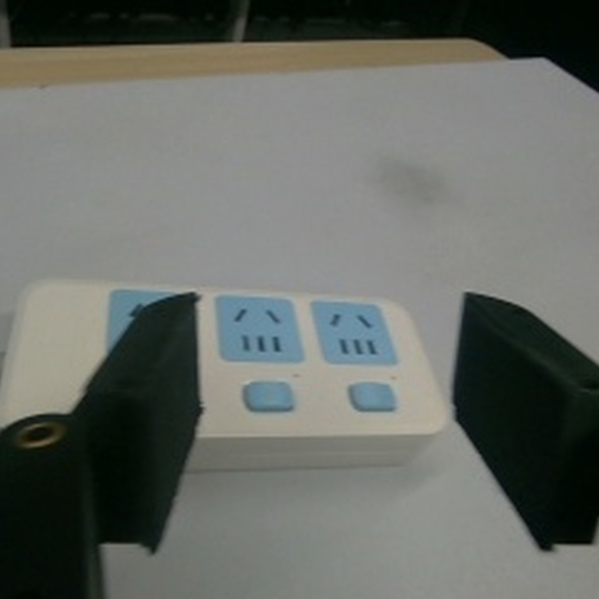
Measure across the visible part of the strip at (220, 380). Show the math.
Actual size ≈ 7.4 cm
Edge pixels: (216, 466), (226, 287)
Size in the image = √((226 − 216)² + (466 − 287)²) = 179 px
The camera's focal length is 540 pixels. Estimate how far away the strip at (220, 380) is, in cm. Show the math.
Depth = focal length × actual size ÷ size in the image = 540 × 7.4 ÷ 179 = 22.3 cm
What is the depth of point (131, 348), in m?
0.082
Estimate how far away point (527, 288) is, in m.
0.339
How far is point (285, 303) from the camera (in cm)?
23.7
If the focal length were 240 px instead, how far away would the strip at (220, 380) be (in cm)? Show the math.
Depth = focal length × actual size ÷ size in the image = 240 × 7.4 ÷ 179 = 9.9 cm
